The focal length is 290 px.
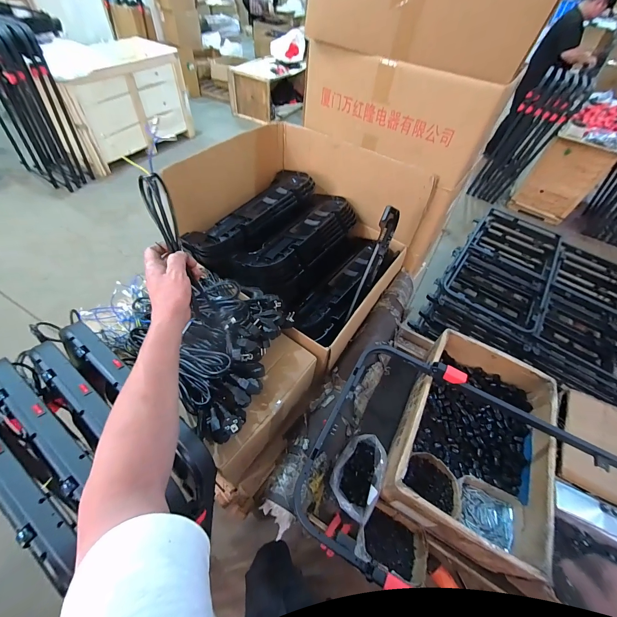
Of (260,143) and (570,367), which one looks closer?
(260,143)

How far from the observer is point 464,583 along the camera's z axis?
72.1 cm

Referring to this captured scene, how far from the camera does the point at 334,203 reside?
3.347 feet

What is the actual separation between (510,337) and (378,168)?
113.7 centimetres

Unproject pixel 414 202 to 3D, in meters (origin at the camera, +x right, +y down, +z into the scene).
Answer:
(0.333, -0.333, 0.918)

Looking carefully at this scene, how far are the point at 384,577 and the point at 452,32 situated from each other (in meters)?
1.135

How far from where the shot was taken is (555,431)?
0.718 metres

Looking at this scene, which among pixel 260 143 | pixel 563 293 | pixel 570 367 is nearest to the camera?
pixel 260 143

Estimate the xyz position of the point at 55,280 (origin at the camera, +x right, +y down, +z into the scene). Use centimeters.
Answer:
(-152.9, -17.0, 177.0)

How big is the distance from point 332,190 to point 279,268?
42.4 centimetres

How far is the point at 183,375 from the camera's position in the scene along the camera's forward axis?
2.152ft

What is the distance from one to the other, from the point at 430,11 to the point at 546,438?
1.078 m

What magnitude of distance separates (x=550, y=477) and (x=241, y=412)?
754 mm

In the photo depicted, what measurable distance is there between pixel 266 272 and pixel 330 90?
0.566 m

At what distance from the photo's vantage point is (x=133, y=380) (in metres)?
0.409

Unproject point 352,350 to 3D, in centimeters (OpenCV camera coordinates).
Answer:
(13.2, 12.5, 87.4)

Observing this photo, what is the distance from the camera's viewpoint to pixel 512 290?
1.800m

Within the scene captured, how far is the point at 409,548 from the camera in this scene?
29.00 inches

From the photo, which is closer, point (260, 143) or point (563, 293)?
point (260, 143)

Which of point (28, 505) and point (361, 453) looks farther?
point (361, 453)

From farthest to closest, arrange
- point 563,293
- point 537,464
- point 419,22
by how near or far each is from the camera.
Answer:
point 563,293 > point 537,464 > point 419,22

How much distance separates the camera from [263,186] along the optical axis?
3.619ft

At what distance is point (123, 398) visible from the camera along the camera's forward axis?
1.304 feet
